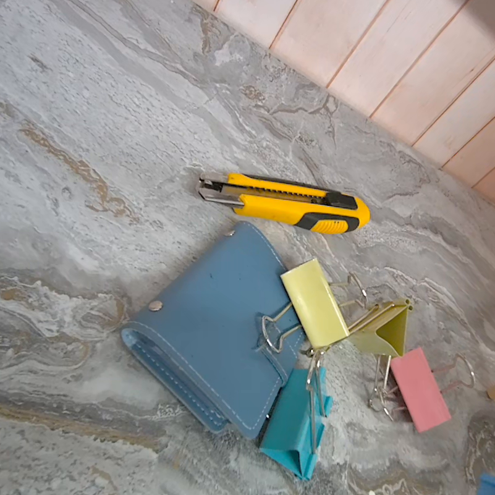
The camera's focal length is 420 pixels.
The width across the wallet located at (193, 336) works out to 8.5 centimetres.
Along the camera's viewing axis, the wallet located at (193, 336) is 20.1 centimetres out.
